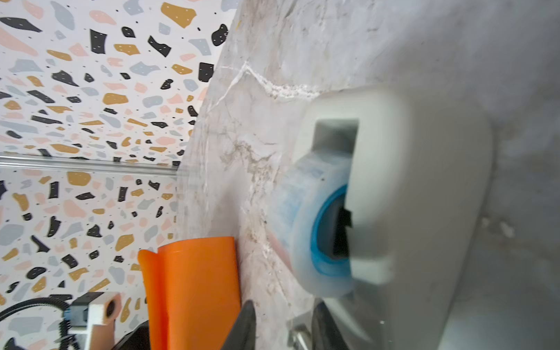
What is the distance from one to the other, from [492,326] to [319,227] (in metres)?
0.070

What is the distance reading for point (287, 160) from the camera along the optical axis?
0.664 feet

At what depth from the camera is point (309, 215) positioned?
0.232 ft

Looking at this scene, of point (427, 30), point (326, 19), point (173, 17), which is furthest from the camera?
point (173, 17)

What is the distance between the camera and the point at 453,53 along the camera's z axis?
0.312ft

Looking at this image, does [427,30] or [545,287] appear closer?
[545,287]

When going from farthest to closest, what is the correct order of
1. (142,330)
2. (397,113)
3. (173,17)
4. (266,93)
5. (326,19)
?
(173,17), (142,330), (266,93), (326,19), (397,113)

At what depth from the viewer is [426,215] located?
0.071 m

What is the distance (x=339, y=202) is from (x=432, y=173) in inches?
1.10

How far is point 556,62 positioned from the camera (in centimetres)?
7.0

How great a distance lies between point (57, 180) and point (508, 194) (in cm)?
106.9

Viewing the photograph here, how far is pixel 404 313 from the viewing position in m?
0.077

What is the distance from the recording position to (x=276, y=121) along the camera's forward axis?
0.226 m

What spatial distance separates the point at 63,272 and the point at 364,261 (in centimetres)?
98.1

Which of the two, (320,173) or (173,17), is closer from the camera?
(320,173)

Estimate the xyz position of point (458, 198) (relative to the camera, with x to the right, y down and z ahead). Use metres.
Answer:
(0.059, 0.007, 0.076)

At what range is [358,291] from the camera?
0.268 feet

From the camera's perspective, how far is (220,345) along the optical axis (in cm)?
24.3

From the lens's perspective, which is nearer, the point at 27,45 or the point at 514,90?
the point at 514,90

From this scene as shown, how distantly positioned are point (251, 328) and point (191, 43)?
50.2 centimetres

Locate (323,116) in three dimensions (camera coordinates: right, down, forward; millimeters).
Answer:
(17, -20, 88)

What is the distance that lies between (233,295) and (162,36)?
0.441 meters

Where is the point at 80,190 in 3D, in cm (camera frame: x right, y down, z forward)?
(-67.6, 5.0, 79.7)
